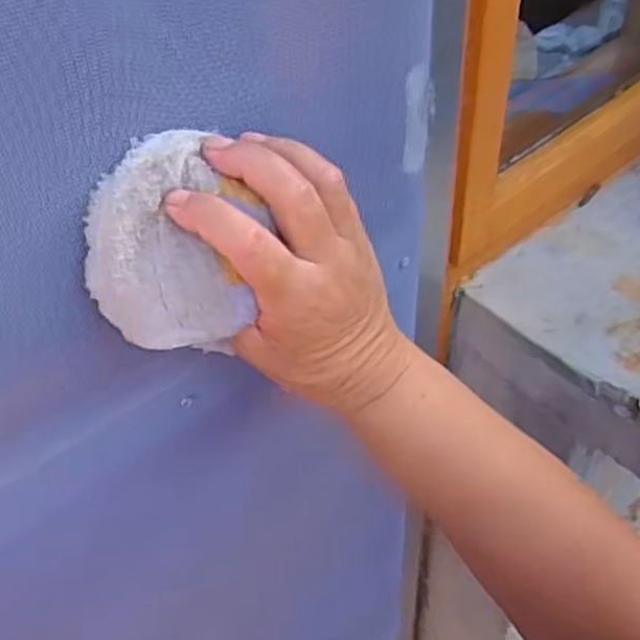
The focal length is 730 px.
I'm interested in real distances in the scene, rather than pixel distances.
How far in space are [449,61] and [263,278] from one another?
0.21 m

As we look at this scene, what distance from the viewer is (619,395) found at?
56.5cm

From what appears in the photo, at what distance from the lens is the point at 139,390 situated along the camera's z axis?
432 millimetres

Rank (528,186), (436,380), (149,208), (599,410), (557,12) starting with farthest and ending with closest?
1. (557,12)
2. (528,186)
3. (599,410)
4. (436,380)
5. (149,208)

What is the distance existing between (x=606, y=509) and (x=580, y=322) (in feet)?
0.87

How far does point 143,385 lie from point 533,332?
343 mm

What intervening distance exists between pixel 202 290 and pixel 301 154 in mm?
83

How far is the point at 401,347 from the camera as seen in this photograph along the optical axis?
1.318 feet

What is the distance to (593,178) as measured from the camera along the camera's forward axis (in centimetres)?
73.8

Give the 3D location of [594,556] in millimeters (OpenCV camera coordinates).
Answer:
(145, 125, 366)

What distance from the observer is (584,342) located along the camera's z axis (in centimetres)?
60.1

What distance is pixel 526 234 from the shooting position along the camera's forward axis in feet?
2.25

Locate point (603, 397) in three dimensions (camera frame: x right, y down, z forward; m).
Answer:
(0.232, 0.063, 0.571)

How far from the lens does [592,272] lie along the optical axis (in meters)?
0.66

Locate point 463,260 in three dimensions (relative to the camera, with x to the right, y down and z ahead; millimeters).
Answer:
(127, -52, 635)

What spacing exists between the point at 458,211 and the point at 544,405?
0.19 m

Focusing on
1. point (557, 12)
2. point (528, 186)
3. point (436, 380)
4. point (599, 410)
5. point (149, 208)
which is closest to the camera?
point (149, 208)

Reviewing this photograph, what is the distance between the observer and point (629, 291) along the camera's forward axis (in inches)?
25.14

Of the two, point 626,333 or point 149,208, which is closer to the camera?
point 149,208

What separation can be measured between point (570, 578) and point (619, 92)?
1.796 feet

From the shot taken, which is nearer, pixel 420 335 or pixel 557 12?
pixel 420 335

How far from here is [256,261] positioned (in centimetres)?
33.7

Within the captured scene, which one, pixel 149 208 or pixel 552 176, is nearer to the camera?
pixel 149 208
